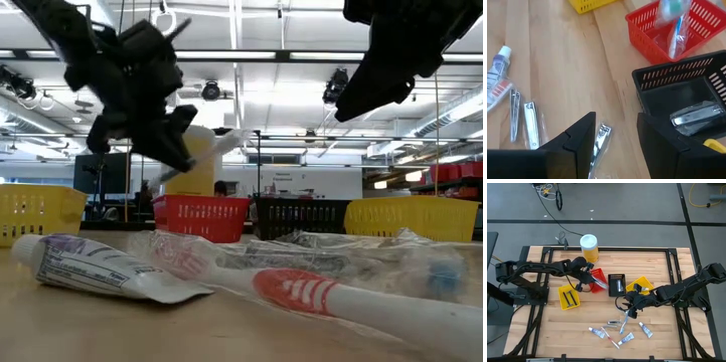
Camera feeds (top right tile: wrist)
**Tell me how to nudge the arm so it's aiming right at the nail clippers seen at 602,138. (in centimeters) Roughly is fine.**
1 cm left and 9 cm down

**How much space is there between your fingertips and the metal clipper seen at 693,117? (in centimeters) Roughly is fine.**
18 cm

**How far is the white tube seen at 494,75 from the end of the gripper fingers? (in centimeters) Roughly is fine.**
25 cm

